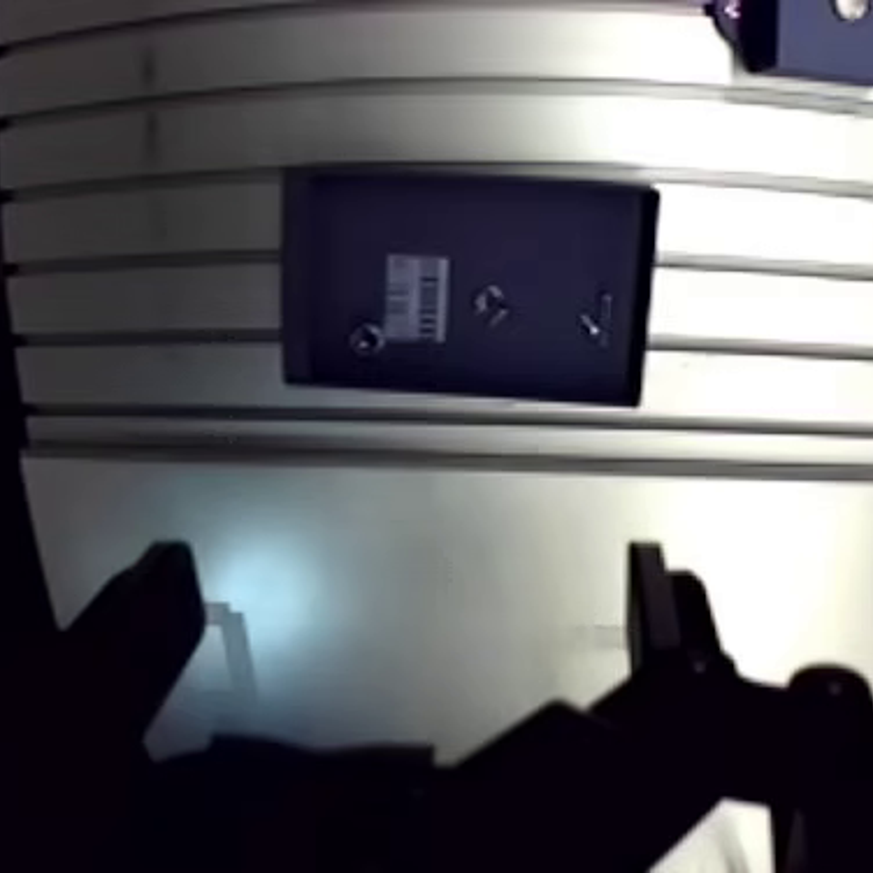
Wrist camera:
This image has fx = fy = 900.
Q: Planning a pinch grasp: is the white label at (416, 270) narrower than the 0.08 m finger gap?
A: Yes.
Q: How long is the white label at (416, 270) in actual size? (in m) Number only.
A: 0.051
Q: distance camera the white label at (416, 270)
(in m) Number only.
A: 0.503
